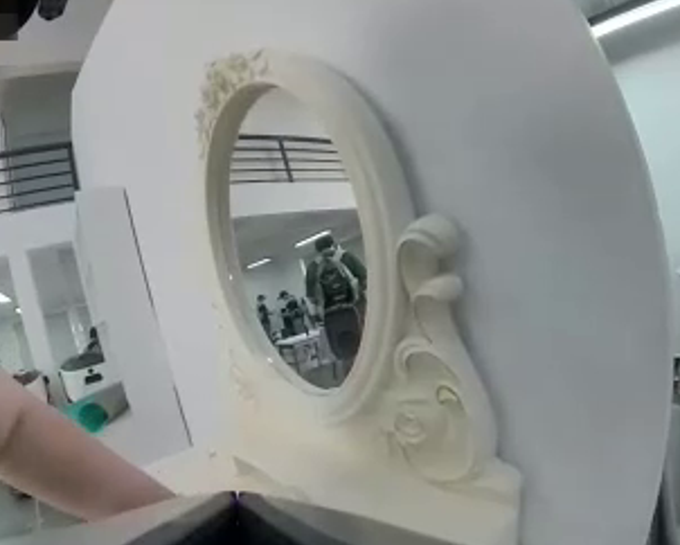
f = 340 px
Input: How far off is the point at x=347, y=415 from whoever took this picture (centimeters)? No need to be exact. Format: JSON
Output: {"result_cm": 53}
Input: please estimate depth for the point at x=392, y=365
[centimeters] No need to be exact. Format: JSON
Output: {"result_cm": 46}
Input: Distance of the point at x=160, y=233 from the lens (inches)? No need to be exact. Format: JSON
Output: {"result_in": 48}
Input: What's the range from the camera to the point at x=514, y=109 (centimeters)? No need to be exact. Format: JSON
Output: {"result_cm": 35}
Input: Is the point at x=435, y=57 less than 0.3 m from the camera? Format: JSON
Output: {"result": false}
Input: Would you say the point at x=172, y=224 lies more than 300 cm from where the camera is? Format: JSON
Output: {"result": false}
